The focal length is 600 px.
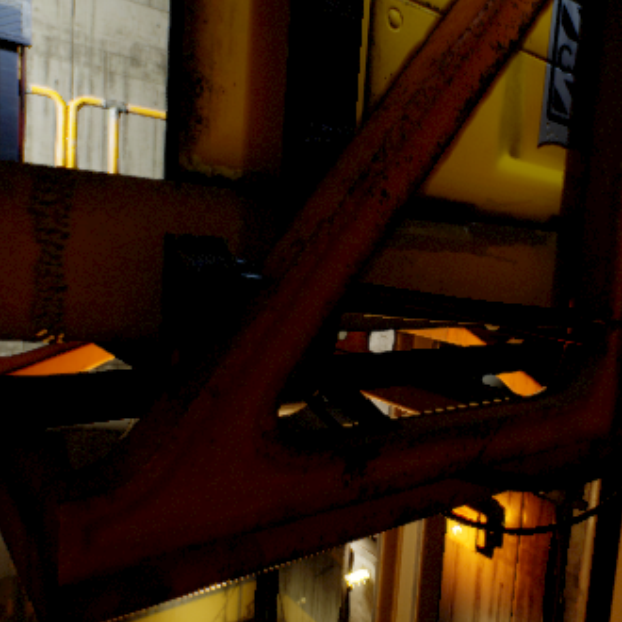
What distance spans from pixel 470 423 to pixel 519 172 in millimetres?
593

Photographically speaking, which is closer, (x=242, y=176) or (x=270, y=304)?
(x=270, y=304)

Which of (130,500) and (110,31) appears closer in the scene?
(130,500)

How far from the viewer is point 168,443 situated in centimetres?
78

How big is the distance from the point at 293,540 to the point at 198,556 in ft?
0.51

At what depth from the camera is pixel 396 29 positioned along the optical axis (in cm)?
108

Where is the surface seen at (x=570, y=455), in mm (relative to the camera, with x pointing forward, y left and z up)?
(1392, -638, -355)

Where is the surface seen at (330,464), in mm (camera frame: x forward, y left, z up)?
(925, -37, -235)

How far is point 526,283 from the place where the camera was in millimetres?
1375

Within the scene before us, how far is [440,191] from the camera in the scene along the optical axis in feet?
3.89

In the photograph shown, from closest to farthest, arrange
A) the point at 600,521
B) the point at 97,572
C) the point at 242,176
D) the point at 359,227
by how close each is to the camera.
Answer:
the point at 97,572 < the point at 359,227 < the point at 242,176 < the point at 600,521

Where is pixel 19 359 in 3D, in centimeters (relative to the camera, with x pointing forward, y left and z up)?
(194, 83, -14)

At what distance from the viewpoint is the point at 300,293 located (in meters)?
0.86

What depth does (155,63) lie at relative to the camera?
992cm

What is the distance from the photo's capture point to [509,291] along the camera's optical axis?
4.41 ft

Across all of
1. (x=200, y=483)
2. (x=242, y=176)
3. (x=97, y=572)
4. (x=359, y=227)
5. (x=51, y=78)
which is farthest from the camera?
(x=51, y=78)

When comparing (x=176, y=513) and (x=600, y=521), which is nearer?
(x=176, y=513)

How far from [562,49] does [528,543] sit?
6780 millimetres

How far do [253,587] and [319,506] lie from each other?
12.4 metres

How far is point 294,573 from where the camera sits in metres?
11.3

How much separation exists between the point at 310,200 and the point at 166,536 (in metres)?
0.51

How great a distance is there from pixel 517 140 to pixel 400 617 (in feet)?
14.9

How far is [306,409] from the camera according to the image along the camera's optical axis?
954 cm
